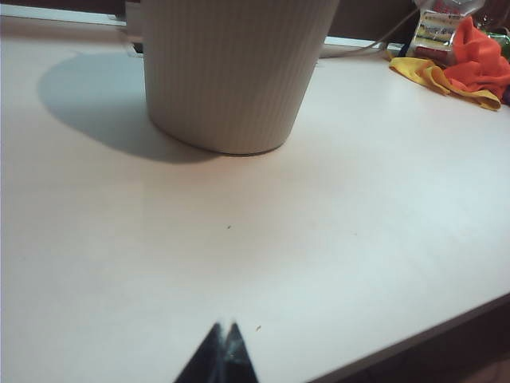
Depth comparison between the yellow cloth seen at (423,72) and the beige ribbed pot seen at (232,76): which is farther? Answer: the yellow cloth
